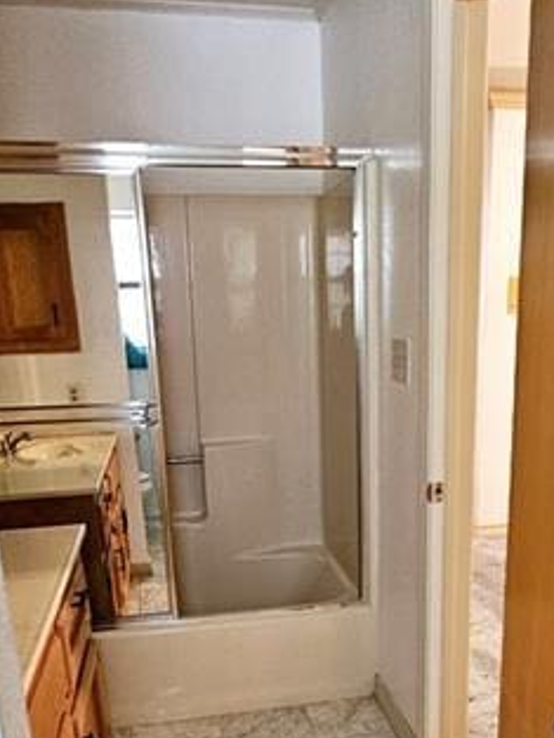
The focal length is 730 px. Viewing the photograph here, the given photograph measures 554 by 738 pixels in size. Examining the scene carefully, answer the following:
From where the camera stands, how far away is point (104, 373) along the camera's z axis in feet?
9.47

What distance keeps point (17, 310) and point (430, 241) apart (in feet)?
5.30

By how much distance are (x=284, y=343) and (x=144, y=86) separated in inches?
42.5

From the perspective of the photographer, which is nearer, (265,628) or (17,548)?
(17,548)

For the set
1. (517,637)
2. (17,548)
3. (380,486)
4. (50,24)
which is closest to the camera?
(517,637)

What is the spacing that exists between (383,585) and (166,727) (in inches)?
35.6

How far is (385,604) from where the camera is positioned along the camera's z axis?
2.39 metres

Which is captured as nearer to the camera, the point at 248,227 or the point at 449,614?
the point at 449,614

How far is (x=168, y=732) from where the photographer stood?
234 cm

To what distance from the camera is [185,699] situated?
2.41 metres

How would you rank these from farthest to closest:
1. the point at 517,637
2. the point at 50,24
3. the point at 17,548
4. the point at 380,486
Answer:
the point at 50,24, the point at 380,486, the point at 17,548, the point at 517,637

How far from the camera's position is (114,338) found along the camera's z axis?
113 inches

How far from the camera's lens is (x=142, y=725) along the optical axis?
2.39 m

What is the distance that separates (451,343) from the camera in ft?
6.24

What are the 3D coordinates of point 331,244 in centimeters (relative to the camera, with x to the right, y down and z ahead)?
(22, -43, 295)

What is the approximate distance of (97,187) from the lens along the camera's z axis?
9.05 feet

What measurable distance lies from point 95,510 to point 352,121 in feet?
5.10

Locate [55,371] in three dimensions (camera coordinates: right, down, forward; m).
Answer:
(-0.81, 0.05, 2.88)

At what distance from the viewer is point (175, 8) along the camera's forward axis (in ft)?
10.3

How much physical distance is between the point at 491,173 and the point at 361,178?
1.89 meters

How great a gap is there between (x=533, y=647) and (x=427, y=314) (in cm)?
101

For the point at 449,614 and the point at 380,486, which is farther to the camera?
the point at 380,486

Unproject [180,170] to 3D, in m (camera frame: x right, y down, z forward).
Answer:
(-0.32, -0.64, 2.84)
